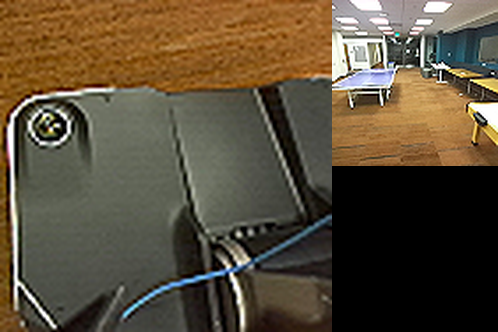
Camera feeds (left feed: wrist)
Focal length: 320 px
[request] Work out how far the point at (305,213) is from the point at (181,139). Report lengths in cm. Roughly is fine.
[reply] 23 cm
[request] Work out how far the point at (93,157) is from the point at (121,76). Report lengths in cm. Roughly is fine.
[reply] 38 cm
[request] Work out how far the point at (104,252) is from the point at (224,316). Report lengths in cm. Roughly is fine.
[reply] 16 cm
